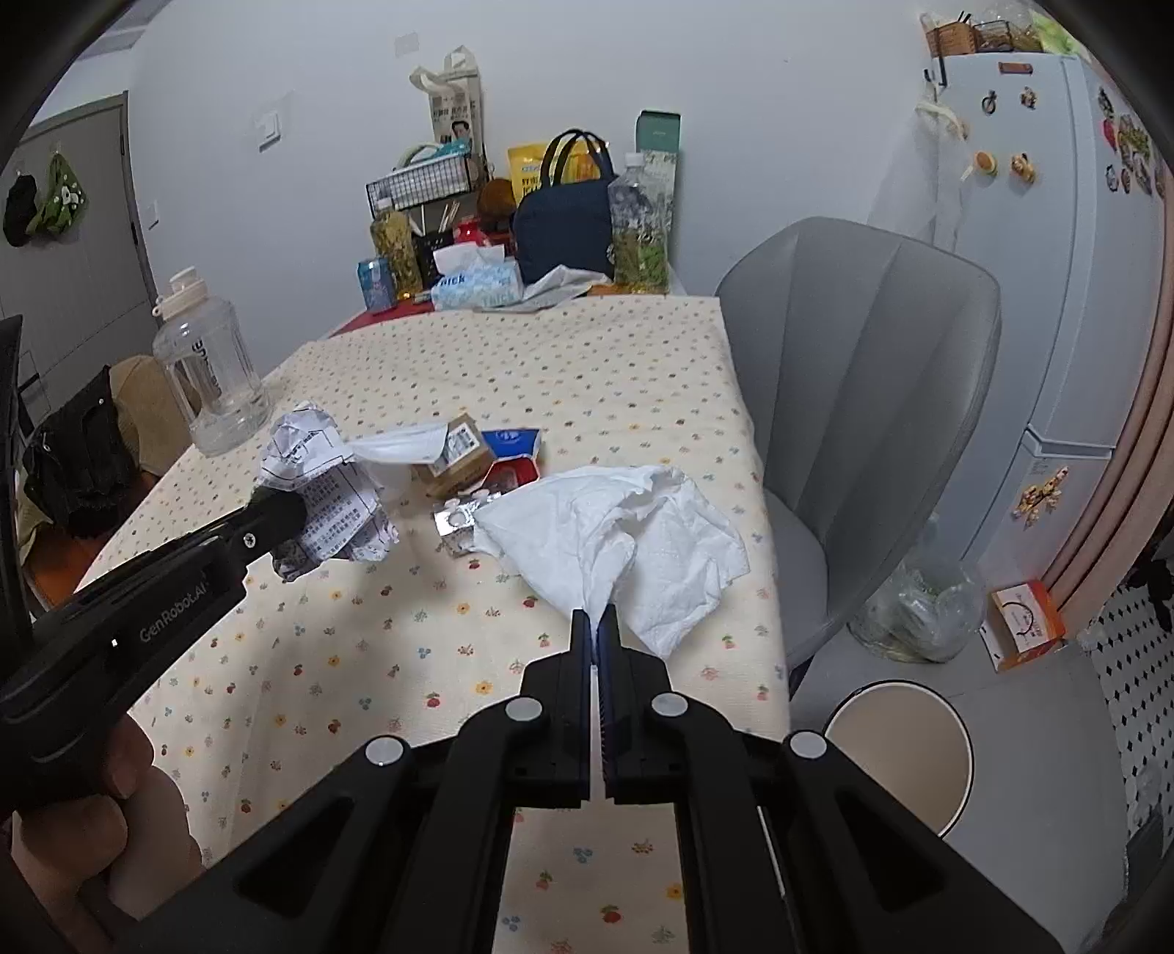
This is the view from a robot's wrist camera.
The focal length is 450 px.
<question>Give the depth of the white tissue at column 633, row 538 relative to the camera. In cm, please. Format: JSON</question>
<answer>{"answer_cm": 14.7}</answer>
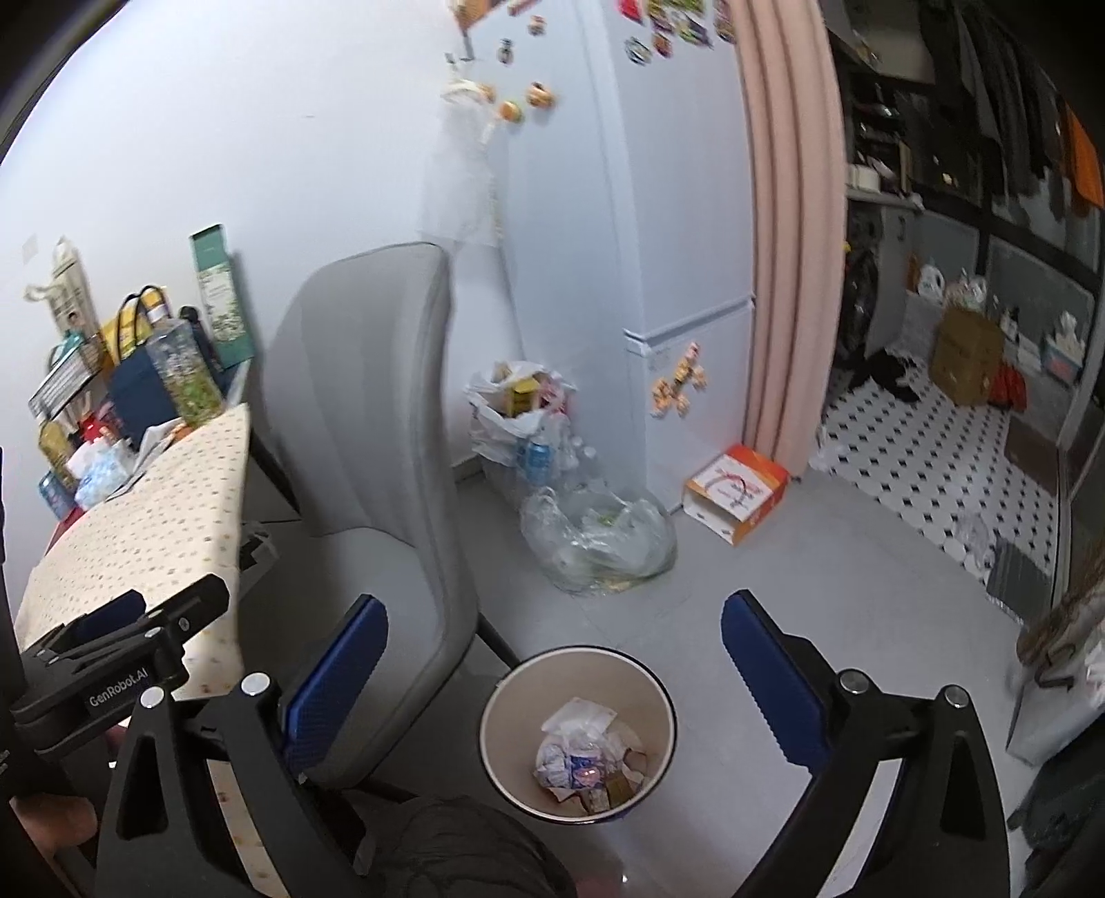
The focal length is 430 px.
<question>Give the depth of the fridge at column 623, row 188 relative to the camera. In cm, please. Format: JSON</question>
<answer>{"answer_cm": 63.5}</answer>
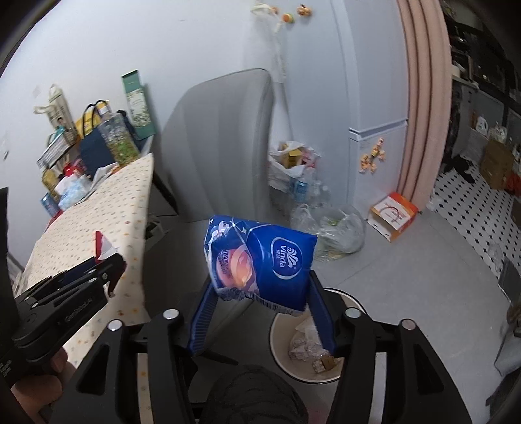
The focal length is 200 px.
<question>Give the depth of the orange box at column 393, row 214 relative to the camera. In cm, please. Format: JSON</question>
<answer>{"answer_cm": 94.4}</answer>
